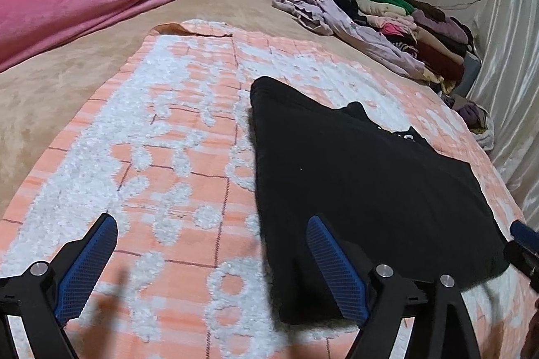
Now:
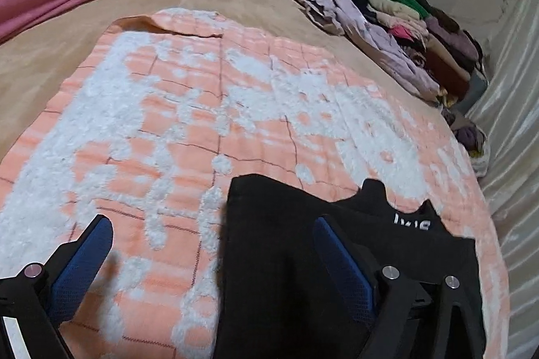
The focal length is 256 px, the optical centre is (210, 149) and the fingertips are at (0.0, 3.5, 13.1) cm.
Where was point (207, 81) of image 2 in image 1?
[226, 58]
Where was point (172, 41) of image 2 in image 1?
[197, 39]
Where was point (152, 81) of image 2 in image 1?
[189, 58]
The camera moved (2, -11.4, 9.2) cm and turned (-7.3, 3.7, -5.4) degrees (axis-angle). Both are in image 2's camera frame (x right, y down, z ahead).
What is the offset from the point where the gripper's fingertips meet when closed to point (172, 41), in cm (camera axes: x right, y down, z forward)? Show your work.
In image 1: (197, 39)
Lens distortion: too large to triangulate
Estimated depth ≈ 30.8 cm
Right of the camera ≈ -4.9 cm
Down from the camera ≈ -14.2 cm
From the fingertips = (right, down, depth) − fingertips = (-4.9, -14.2, 30.8) − (0.0, 3.5, 13.1) = (-4.9, -17.7, 17.7) cm
Between the fingers? no
